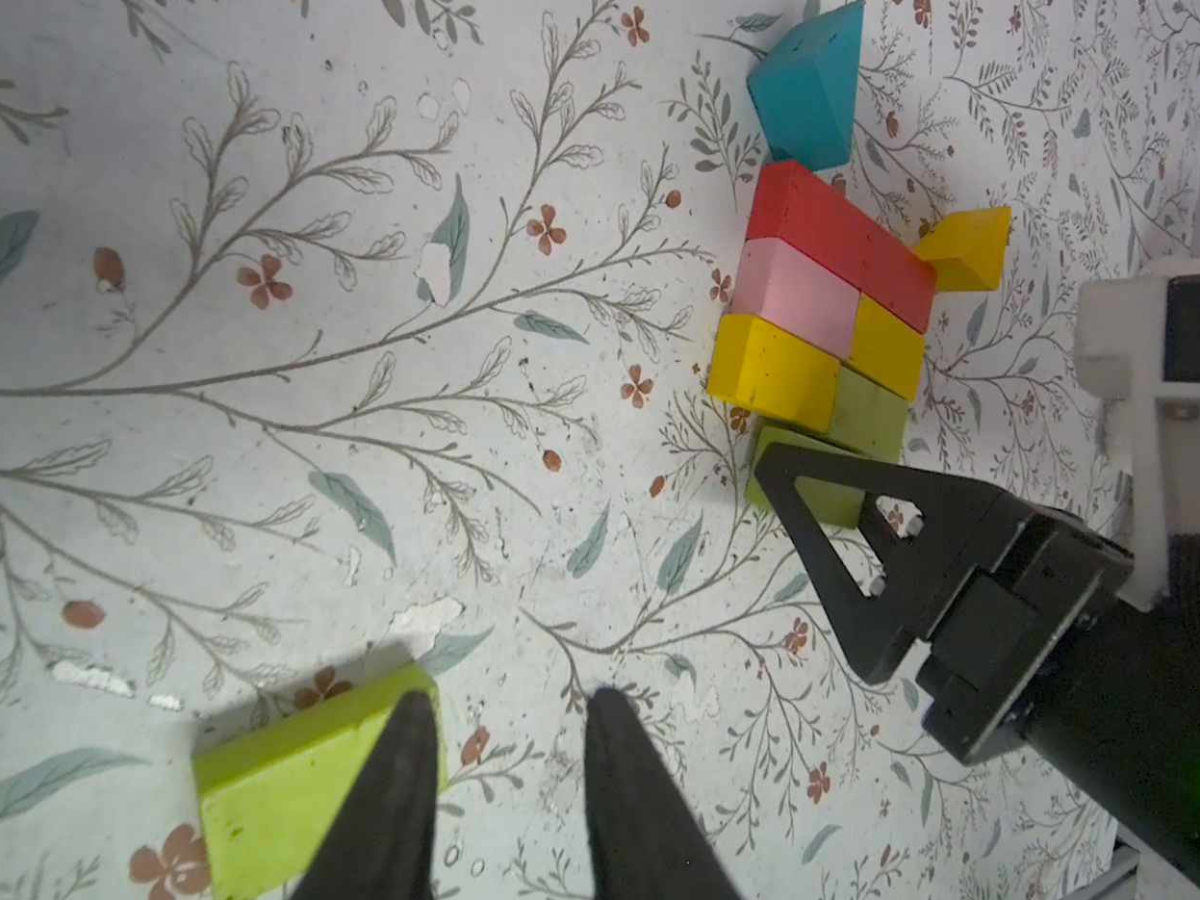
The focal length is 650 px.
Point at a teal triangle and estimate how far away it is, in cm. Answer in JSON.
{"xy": [805, 84], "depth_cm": 23.3}
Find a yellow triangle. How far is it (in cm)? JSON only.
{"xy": [967, 249], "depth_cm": 30.0}
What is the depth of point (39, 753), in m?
0.14
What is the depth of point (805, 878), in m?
0.30
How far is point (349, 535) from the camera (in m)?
0.17
